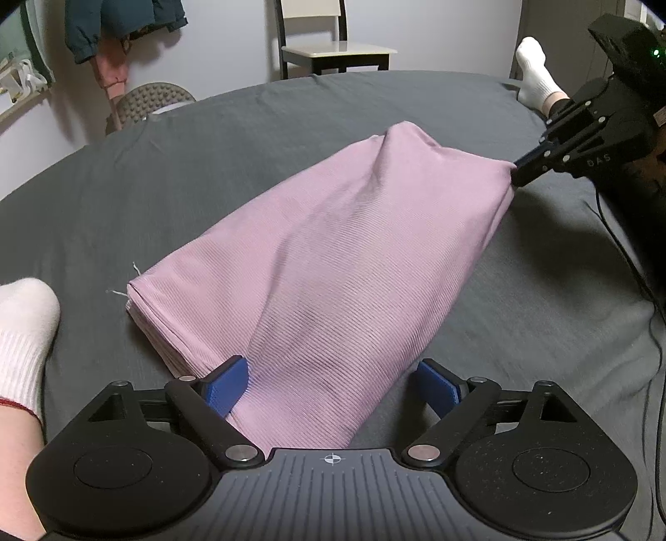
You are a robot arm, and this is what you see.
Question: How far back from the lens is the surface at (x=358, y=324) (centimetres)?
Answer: Roughly 14.9 cm.

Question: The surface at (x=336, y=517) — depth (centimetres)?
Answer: Roughly 4.5 cm.

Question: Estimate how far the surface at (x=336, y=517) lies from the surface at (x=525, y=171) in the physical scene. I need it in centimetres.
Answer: Roughly 27.5 cm.

